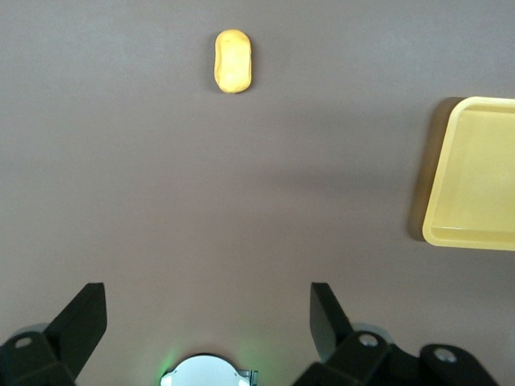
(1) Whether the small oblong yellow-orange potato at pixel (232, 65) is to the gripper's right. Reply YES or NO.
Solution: YES.
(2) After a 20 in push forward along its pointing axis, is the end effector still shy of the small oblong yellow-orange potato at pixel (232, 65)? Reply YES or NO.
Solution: NO.
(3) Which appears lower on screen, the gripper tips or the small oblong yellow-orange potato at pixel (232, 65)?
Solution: The gripper tips.
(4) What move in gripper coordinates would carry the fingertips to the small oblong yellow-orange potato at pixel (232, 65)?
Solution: 0.5 in to the right, 7.5 in up, 14.1 in forward.
